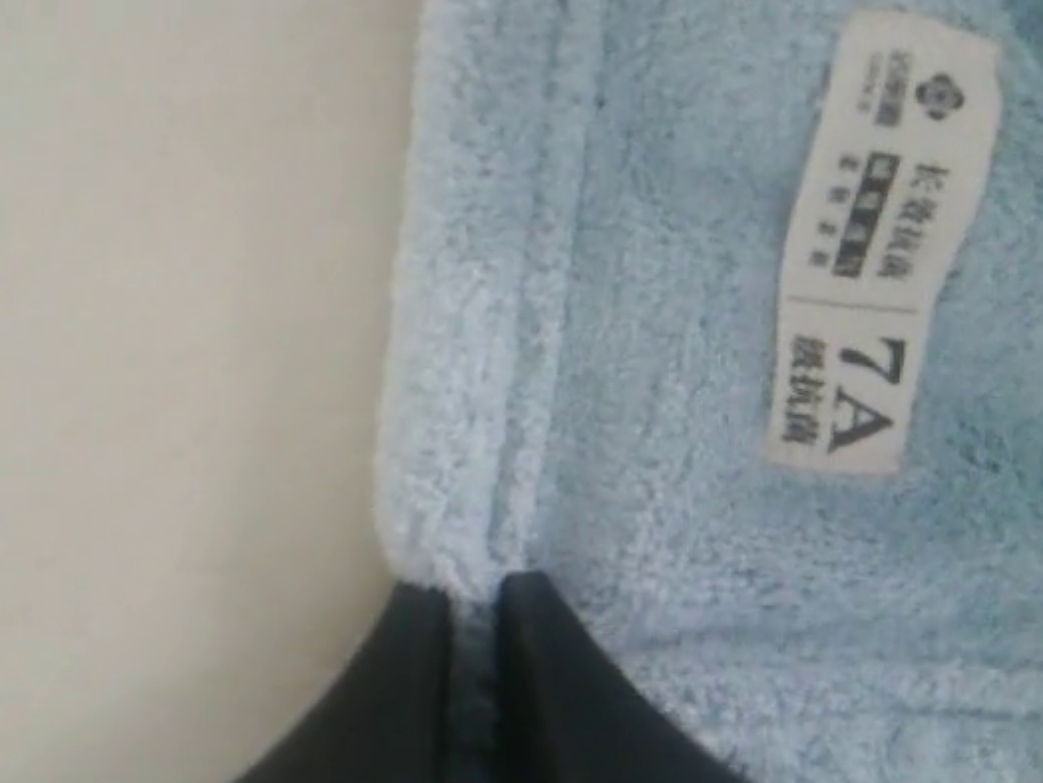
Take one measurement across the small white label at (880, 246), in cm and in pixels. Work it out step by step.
True size ≈ 2.2 cm
Edge pixels: (789, 223), (951, 265)
Size in pixels = √((951 − 789)² + (265 − 223)²) = 167 px
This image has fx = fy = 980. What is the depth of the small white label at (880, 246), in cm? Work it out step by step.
Depth = focal length × true size / size in pixels = 980 × 2.2 / 167 = 12.9 cm
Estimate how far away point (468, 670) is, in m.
0.119
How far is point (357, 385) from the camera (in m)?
0.119
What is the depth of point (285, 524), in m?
0.119
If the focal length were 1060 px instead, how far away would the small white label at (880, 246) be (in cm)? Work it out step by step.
Depth = focal length × true size / size in pixels = 1060 × 2.2 / 167 = 14.0 cm
